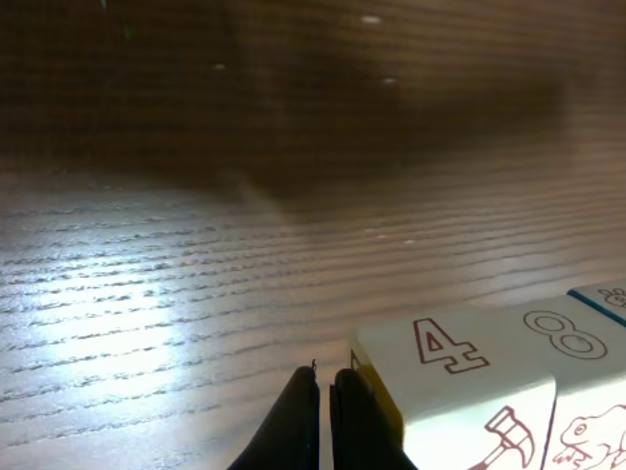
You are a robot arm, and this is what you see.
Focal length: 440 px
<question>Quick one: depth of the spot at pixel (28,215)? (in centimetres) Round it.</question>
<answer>Estimated at 10 cm.</answer>
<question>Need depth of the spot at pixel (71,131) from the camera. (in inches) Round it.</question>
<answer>I'd say 4 in.</answer>
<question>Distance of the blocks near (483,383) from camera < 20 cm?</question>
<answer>Yes</answer>
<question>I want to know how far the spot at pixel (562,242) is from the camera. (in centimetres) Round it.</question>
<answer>Roughly 21 cm.</answer>
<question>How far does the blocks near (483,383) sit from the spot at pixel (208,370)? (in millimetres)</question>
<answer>93 mm or so.</answer>
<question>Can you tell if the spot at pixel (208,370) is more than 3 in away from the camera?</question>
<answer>Yes</answer>
